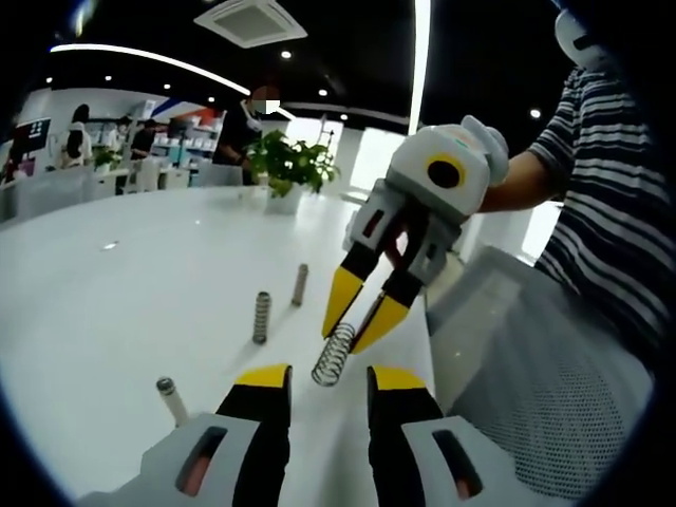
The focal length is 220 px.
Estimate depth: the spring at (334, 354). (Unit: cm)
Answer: 14.5
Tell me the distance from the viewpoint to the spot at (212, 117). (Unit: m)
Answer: 3.665
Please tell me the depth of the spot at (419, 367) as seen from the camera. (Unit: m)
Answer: 0.231
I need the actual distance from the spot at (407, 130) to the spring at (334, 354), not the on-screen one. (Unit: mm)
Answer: 5008
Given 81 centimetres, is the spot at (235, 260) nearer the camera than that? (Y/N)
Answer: Y.
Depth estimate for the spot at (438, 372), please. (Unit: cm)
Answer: 27.1
